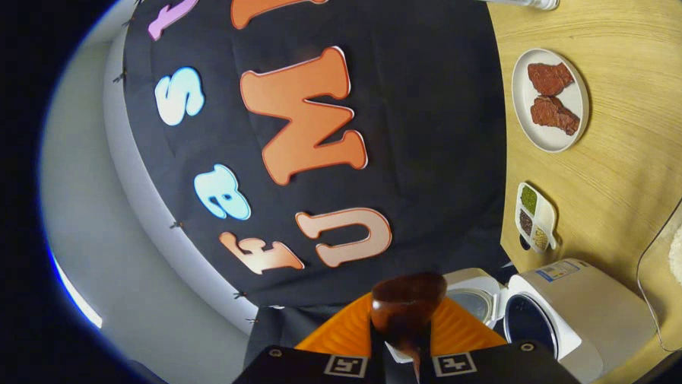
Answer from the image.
How far back from the lens is the spot at pixel x=309, y=238 (centimeters)? About 93.5 cm
Looking at this photo, is the spot at pixel x=521, y=120 or the spot at pixel x=537, y=189 farther from where the picture was taken? The spot at pixel x=537, y=189
Quick one: depth of the spot at pixel x=441, y=0 (centimeters)? About 39.3 cm
I'd like the distance from the camera to the spot at pixel x=350, y=68. I need it in centimeters. About 55.9 cm
Depth estimate for the spot at pixel x=378, y=239, please. I need it in centimeters. About 91.3 cm
Tell me the distance from the viewpoint to the spot at pixel x=591, y=211. I need it in centimeters. About 25.0 cm
distance from the spot at pixel x=591, y=211 to the spot at pixel x=441, y=0 (centimeters)? About 65.4 cm
